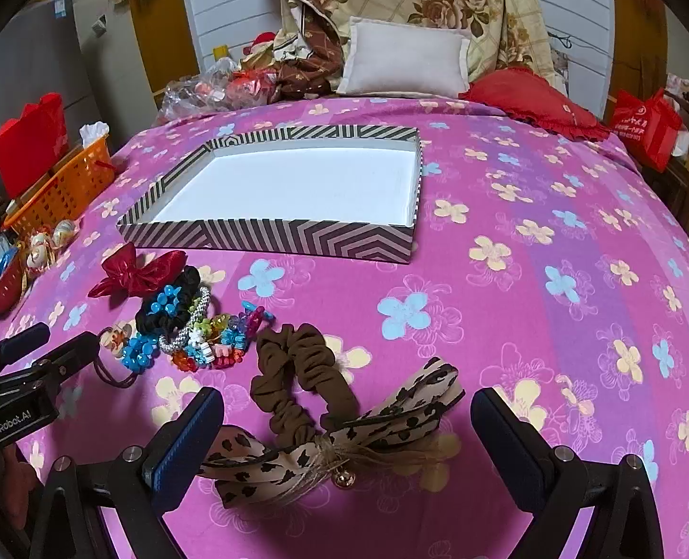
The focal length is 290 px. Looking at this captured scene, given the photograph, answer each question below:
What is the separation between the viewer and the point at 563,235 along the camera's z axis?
242 millimetres

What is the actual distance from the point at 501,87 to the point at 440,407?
824 millimetres

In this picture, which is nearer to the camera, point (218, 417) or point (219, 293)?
point (218, 417)

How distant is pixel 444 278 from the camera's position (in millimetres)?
213

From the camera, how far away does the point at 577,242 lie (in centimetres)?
23.3

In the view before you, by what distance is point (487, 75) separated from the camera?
660 millimetres

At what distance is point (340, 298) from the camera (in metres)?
0.209

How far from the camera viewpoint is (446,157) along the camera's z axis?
35.9 cm

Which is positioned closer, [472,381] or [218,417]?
[218,417]

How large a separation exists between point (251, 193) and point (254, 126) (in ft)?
1.069

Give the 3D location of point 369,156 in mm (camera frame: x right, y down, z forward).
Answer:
(33, -161, 358)

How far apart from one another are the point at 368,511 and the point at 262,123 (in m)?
0.653

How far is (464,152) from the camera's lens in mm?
370

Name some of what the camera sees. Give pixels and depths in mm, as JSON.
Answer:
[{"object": "white pillow", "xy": [407, 60], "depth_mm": 713}, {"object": "brown scrunchie", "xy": [302, 374], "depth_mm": 147}, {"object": "small gold bell", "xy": [345, 479], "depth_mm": 119}, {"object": "leopard-print ribbon bow", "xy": [340, 445], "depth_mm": 123}]

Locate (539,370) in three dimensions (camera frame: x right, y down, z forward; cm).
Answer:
(12.7, 5.6, 15.4)

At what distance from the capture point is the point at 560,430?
0.407 ft

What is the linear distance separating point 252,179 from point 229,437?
317 millimetres

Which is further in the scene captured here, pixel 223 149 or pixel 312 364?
pixel 223 149
